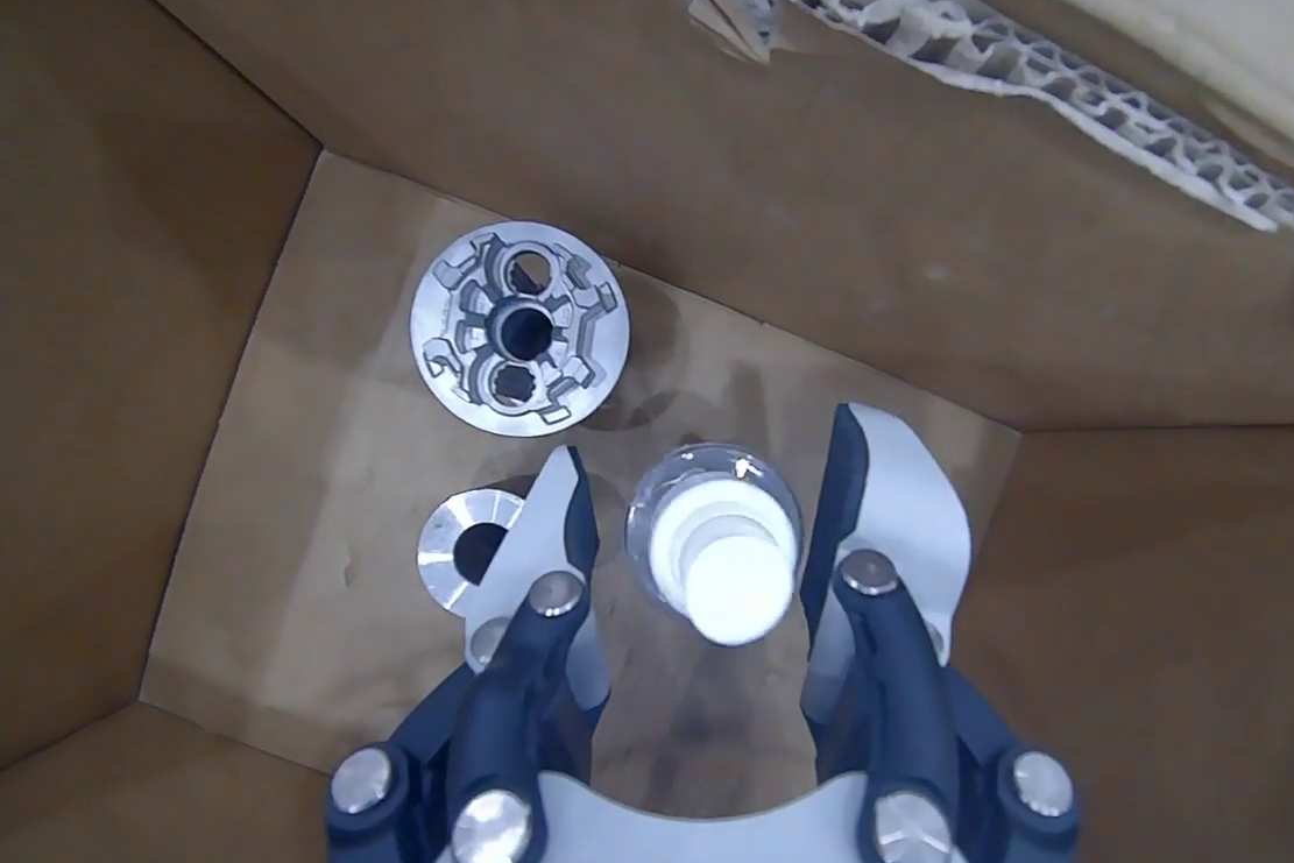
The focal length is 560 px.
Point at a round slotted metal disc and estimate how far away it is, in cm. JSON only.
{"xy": [468, 525], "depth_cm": 16.9}
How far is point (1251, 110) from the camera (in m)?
0.061
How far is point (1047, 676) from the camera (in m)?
0.173
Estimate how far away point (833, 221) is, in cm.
11.5
